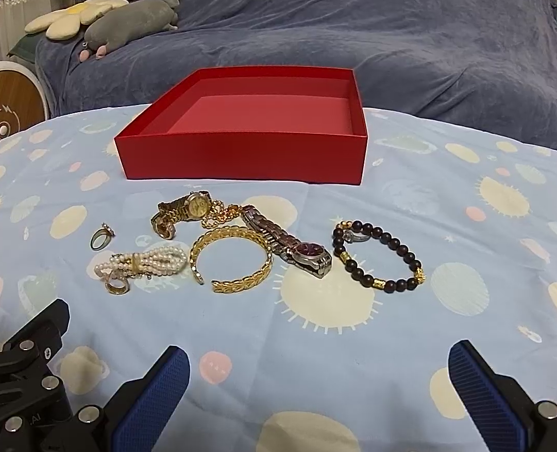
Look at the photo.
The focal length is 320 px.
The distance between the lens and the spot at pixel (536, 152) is 36 cm.
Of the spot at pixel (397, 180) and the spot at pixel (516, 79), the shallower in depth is the spot at pixel (397, 180).
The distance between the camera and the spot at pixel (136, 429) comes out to 7 cm.
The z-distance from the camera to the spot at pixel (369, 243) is 23 cm.
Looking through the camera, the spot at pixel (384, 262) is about 22 cm away.
